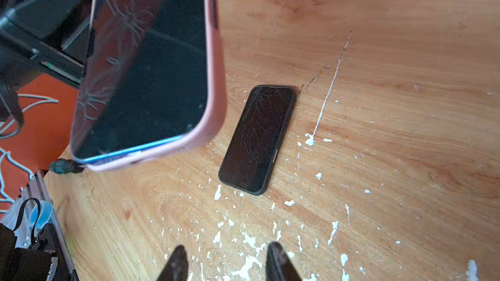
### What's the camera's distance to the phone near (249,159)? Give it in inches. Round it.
13 in

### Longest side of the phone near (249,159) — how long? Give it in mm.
151 mm

